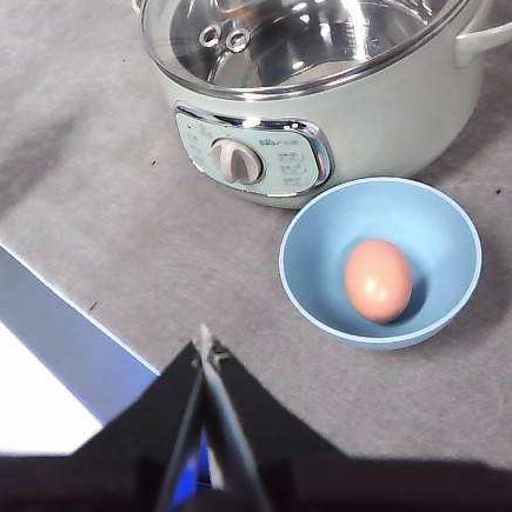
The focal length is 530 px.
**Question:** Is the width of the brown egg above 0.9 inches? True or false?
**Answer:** true

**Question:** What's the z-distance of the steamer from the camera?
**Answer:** approx. 13.1 inches

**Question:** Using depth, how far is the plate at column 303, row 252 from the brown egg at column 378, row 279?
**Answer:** approx. 2.1 inches

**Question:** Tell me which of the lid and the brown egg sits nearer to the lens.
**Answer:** the brown egg

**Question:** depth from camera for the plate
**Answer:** approx. 14.6 inches

